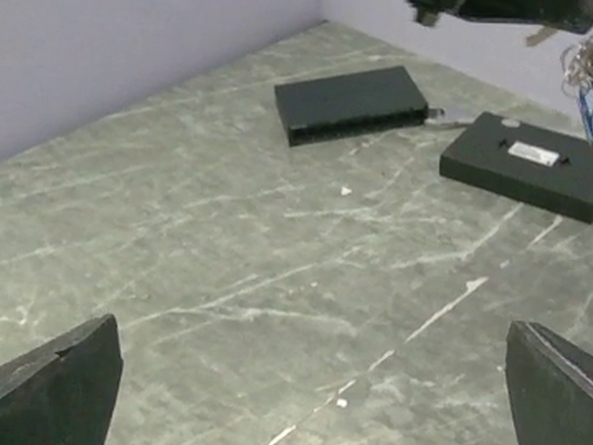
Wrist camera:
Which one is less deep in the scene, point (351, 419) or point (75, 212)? Point (351, 419)
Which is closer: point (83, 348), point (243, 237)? Point (83, 348)
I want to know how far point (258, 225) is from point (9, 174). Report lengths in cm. Around 30.4 centimeters
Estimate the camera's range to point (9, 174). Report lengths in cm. Around 80.3 centimeters
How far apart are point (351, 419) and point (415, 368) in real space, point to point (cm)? Around 6.7 centimeters
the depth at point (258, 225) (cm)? Around 69.0 centimeters
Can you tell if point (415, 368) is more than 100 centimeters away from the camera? No
